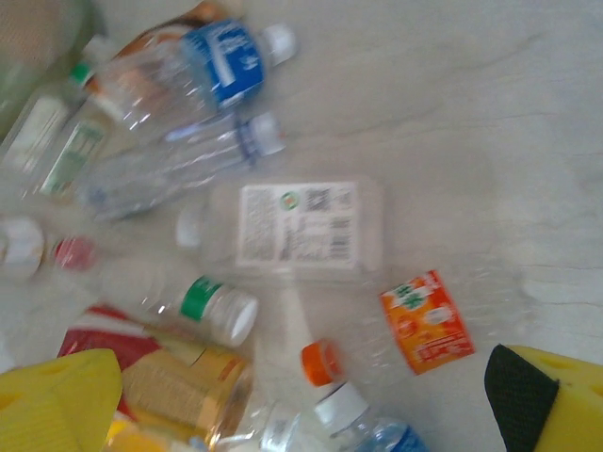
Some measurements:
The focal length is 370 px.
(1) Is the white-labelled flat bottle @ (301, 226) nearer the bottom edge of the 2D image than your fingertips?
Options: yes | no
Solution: no
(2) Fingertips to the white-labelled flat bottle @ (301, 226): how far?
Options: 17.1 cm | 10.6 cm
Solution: 17.1 cm
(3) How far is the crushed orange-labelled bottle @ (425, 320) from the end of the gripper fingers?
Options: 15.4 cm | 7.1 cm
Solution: 15.4 cm
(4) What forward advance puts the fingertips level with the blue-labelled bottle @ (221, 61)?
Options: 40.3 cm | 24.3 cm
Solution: 24.3 cm
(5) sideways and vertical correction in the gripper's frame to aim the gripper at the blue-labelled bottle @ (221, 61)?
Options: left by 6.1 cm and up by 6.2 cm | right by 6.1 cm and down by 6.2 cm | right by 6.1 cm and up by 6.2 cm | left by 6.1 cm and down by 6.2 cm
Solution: left by 6.1 cm and up by 6.2 cm
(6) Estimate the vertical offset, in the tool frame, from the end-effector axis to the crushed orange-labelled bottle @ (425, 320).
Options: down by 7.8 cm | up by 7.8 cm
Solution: down by 7.8 cm
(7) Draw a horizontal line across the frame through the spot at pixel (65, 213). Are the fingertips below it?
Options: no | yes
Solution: yes
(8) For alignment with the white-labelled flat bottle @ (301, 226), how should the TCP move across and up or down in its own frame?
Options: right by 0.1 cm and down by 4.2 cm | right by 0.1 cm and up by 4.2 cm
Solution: right by 0.1 cm and down by 4.2 cm
